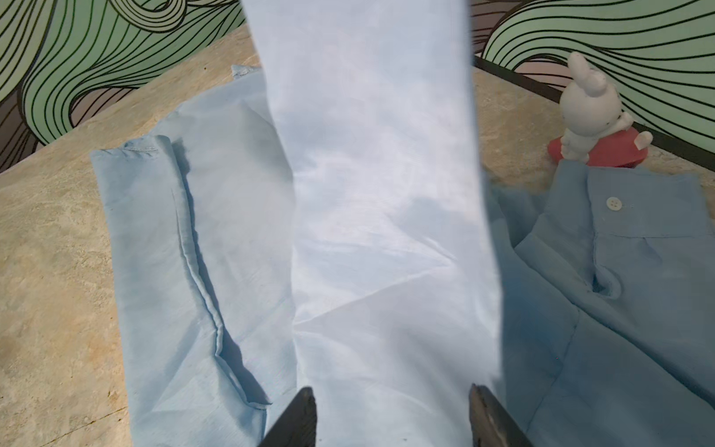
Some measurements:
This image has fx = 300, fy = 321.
Input: Ranking the spot at pixel (172,416) and the spot at pixel (60,5) by distance from the camera, which comes out farther? Format: JSON
Output: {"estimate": "spot at pixel (60,5)"}
Input: Ranking the spot at pixel (52,178) and the spot at pixel (236,180) by distance from the camera, which comes out farther? Format: JSON
Output: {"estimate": "spot at pixel (52,178)"}
Input: Ranking the spot at pixel (606,365) and the spot at pixel (557,87) by distance from the camera, which comes out farther? Format: JSON
Output: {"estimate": "spot at pixel (557,87)"}
Input: If I'm looking through this camera, how far away is the spot at pixel (532,331), in millimetres? A rough figure will do. Format: JSON
Output: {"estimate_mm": 182}
